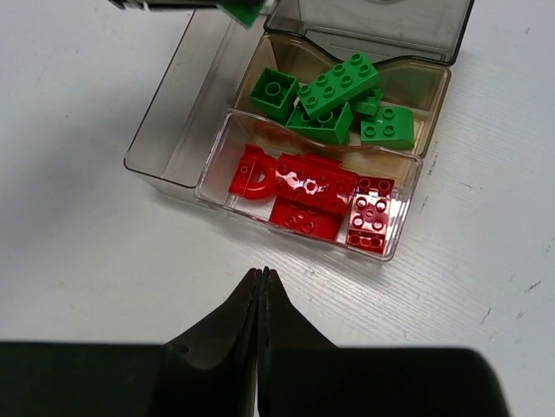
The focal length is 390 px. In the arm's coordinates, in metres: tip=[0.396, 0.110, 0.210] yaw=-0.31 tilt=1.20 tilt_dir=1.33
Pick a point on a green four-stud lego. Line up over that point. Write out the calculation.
Green four-stud lego: pixel (273, 95)
Where the gripper would land: (312, 322)
Error right in the image ≈ -0.023 m
Error up in the image ≈ 0.182 m
Image right, in the arm's axes = (cos(yaw), sin(yaw)) = (cos(-0.31), sin(-0.31)) = (0.952, -0.305)
Image up, in the arm's axes = (-sin(yaw), cos(yaw)) = (0.305, 0.952)
Move = error right * image right + error up * image up = -0.023 * (0.952, -0.305) + 0.182 * (0.305, 0.952) = (0.034, 0.180) m
Goal = tip + move = (0.396, 0.110) + (0.034, 0.180) = (0.430, 0.290) m
Length of the move = sqrt(0.034^2 + 0.180^2) = 0.183 m
Lined up already (within 0.02 m)? 0.183 >= 0.02, so no
